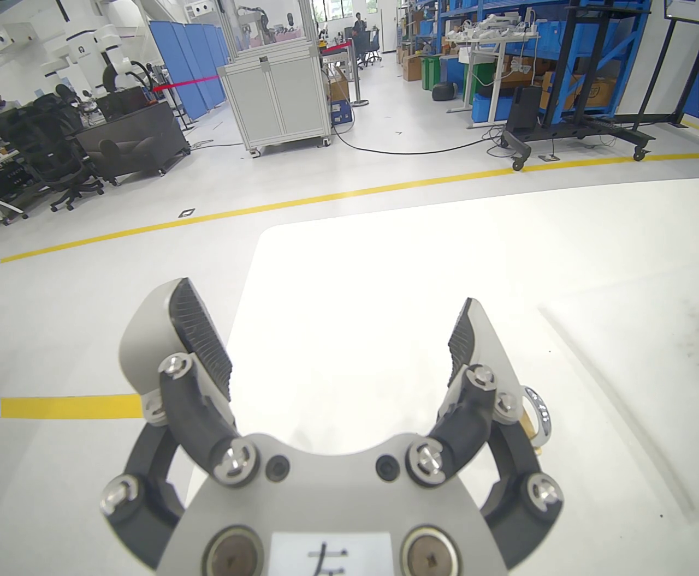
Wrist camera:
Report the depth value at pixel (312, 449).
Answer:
Pixel (312, 449) sits about 21.7 cm away.
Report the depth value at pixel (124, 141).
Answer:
Pixel (124, 141) sits about 268.0 cm away.
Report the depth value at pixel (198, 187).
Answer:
Pixel (198, 187) sits about 248.1 cm away.
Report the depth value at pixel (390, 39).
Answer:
Pixel (390, 39) sits about 560.1 cm away.
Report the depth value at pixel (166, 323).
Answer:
Pixel (166, 323) sits about 8.8 cm away.
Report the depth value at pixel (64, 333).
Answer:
Pixel (64, 333) sits about 136.5 cm away.
